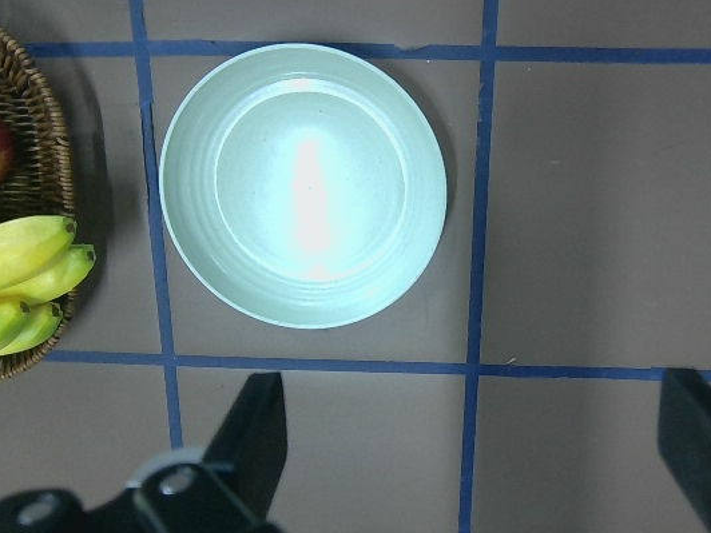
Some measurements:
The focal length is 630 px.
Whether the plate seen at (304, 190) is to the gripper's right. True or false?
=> false
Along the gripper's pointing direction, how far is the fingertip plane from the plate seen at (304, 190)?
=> The plate seen at (304, 190): 11.5 in.
